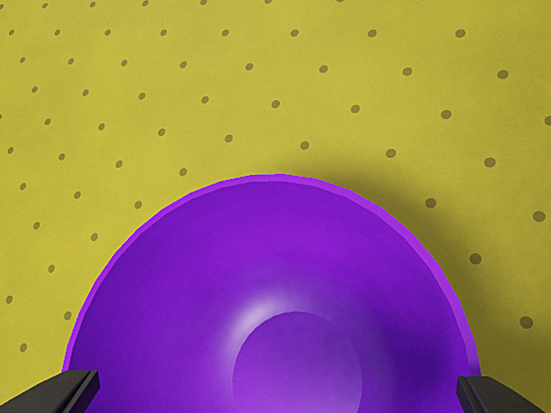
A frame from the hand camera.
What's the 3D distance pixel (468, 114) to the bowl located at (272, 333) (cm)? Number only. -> 14.1
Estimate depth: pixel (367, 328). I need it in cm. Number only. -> 20.3
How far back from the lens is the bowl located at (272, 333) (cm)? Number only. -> 22.0
